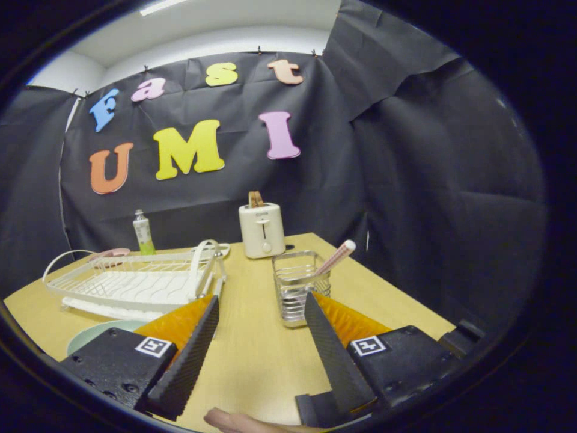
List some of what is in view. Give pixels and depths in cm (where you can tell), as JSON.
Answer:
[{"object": "wooden table", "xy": [252, 355], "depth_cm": 16.9}, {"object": "plate", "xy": [83, 338]}, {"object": "basket", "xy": [297, 285], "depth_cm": 22.1}, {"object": "cream toaster", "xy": [262, 230], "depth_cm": 53.5}, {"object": "dish rack", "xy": [131, 282], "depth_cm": 33.1}, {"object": "spoon", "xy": [336, 257], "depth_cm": 19.6}]

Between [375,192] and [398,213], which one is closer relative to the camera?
[398,213]

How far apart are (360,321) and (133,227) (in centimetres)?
103.7

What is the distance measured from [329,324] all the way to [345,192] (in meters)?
0.916

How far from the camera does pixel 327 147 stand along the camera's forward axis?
0.930 metres

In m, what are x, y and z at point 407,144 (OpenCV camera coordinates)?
(0.464, -0.313, 0.582)

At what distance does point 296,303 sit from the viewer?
0.223 meters

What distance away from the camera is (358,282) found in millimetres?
355

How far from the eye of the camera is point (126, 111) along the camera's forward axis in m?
0.654

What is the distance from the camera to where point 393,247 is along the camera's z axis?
29.95 inches

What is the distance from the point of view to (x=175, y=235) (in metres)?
0.803

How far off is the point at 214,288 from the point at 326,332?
32.8 centimetres

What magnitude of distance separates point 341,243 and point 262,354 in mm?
838

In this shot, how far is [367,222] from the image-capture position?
3.158ft

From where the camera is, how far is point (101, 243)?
0.668 meters

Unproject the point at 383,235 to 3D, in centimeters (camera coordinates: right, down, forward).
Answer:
(45.3, 9.8, 83.2)

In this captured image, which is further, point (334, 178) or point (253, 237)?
point (334, 178)

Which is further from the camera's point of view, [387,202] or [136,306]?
[387,202]
